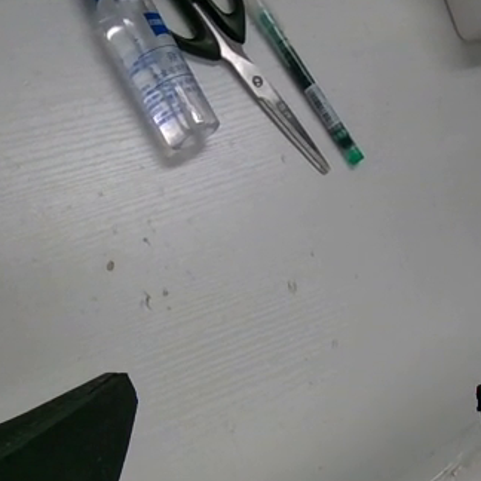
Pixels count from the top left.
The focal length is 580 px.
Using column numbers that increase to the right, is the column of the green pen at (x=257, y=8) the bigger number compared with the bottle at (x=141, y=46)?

Yes

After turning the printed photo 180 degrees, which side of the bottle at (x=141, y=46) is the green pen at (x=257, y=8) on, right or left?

Left

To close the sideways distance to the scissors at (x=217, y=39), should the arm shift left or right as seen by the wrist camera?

Left

